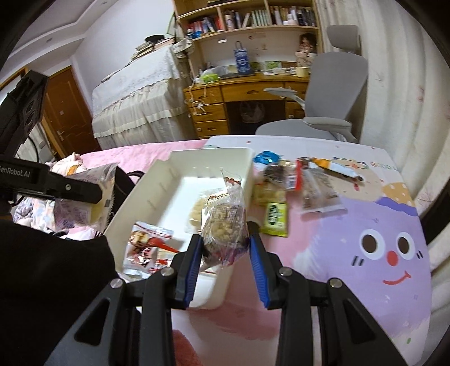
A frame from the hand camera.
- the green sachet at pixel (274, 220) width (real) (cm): 4.2
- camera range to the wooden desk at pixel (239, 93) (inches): 45.4
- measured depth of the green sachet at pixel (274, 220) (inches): 11.8
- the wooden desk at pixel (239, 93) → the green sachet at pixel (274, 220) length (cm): 117.9
